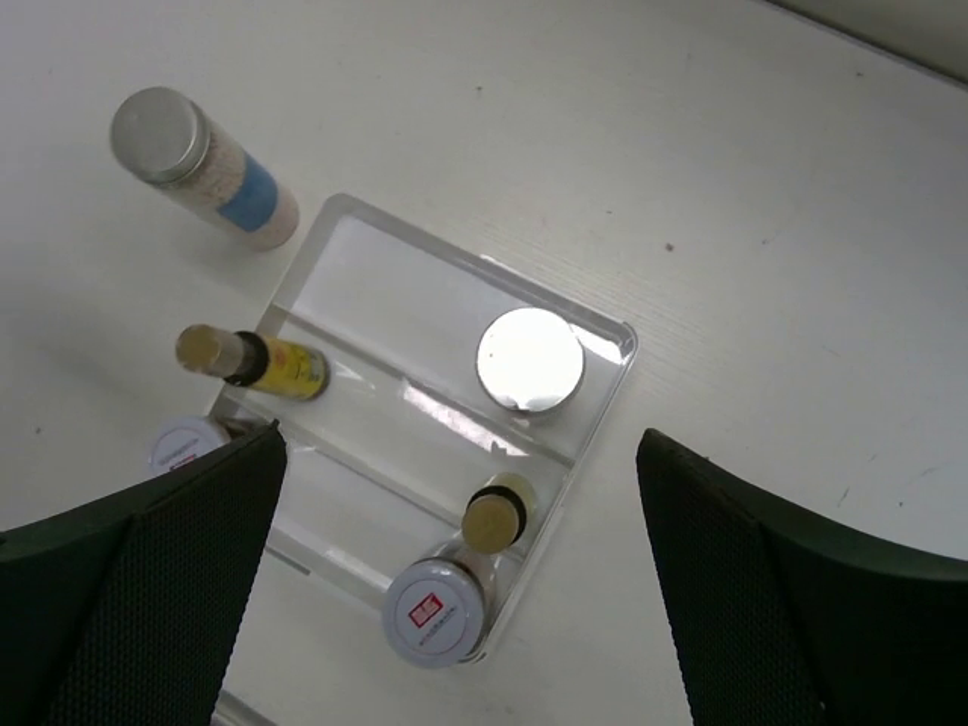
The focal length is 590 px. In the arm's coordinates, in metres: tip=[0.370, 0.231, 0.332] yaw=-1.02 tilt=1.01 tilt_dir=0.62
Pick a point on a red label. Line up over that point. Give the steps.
Red label: pixel (428, 605)
Spot straight below the gripper: (519, 443)
Gap right in the picture ≈ -0.049 m
Gap up in the picture ≈ -0.098 m
Picture right, in the arm's axes = (cos(yaw), sin(yaw)) = (cos(-1.02), sin(-1.02)) = (0.523, -0.852)
Picture up, in the arm's axes = (-sin(yaw), cos(yaw)) = (0.852, 0.523)
Move = gap right × picture right + gap up × picture up = -0.049 × (0.523, -0.852) + (-0.098) × (0.852, 0.523) = (-0.109, -0.010) m
New position = tip + move = (0.370, 0.231) + (-0.109, -0.010) = (0.261, 0.221) m
Distance to move = √((-0.109)² + (-0.010)²) = 0.109 m
Lined up already (within 0.02 m)? 0.109 ≥ 0.02, so no
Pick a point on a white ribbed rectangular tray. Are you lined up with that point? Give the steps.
White ribbed rectangular tray: pixel (404, 434)
Spot straight below the gripper: (519, 443)
Gap right in the picture ≈ -0.090 m
Gap up in the picture ≈ 0.006 m
Picture right, in the arm's axes = (cos(yaw), sin(yaw)) = (cos(-1.02), sin(-1.02)) = (0.523, -0.852)
Picture up, in the arm's axes = (-sin(yaw), cos(yaw)) = (0.852, 0.523)
Move = gap right × picture right + gap up × picture up = -0.090 × (0.523, -0.852) + 0.006 × (0.852, 0.523) = (-0.042, 0.080) m
New position = tip + move = (0.370, 0.231) + (-0.042, 0.080) = (0.328, 0.311) m
Distance to move = √((-0.042)² + 0.080²) = 0.090 m
Lined up (within 0.02 m)? 0.090 ≥ 0.02, so no
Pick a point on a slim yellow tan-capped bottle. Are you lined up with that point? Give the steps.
Slim yellow tan-capped bottle: pixel (288, 369)
Spot straight below the gripper: (519, 443)
Gap right in the picture ≈ -0.154 m
Gap up in the picture ≈ 0.048 m
Picture right, in the arm's axes = (cos(yaw), sin(yaw)) = (cos(-1.02), sin(-1.02)) = (0.523, -0.852)
Picture up, in the arm's axes = (-sin(yaw), cos(yaw)) = (0.852, 0.523)
Move = gap right × picture right + gap up × picture up = -0.154 × (0.523, -0.852) + 0.048 × (0.852, 0.523) = (-0.040, 0.156) m
New position = tip + move = (0.370, 0.231) + (-0.040, 0.156) = (0.330, 0.387) m
Distance to move = √((-0.040)² + 0.156²) = 0.161 m
Lined up (within 0.02 m)? 0.161 ≥ 0.02, so no
